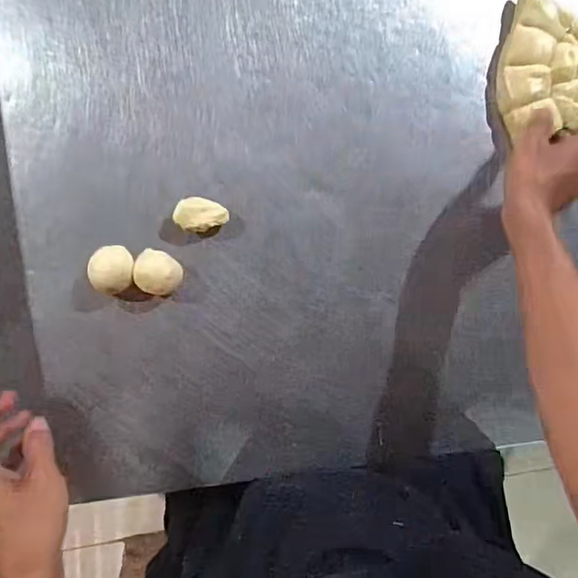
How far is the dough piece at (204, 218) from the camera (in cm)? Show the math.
Opposite edges: (174, 208), (227, 222)
Real size ~ 5.4 cm
Apparent size = sqrt((227 - 174)**2 + (222 - 208)**2) = 55 px
Focal length ~ 520 px
Depth = focal length * real size / apparent size = 520 * 5.4 / 55 = 51.1 cm
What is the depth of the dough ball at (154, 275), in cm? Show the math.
Opposite edges: (132, 272), (183, 272)
Real size ~ 5.0 cm
Apparent size = 183 - 132 = 51 px
Depth = focal length * real size / apparent size = 520 * 5.0 / 51 = 51.0 cm
